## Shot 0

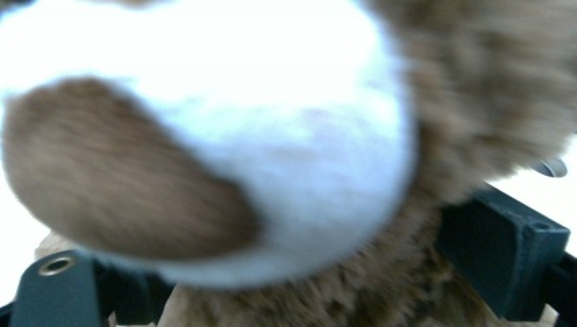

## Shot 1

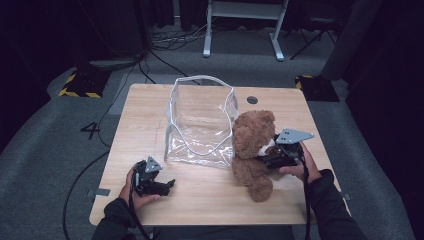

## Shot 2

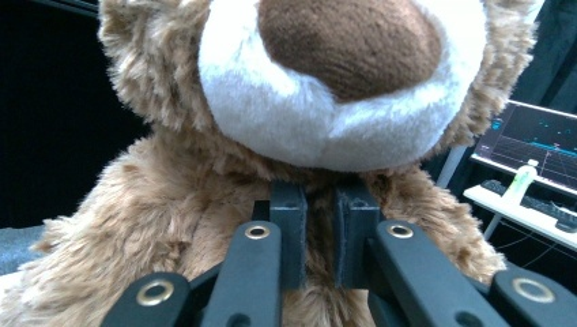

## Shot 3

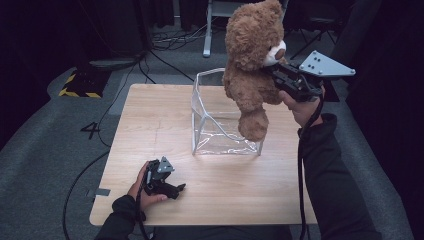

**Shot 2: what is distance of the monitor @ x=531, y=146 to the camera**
58.0 inches.

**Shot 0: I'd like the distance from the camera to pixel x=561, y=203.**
10.8 inches.

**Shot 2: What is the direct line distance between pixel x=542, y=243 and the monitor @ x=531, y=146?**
19.5 inches.

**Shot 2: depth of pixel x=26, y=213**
47.1 inches.

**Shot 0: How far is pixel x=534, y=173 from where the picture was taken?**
11.7 inches.

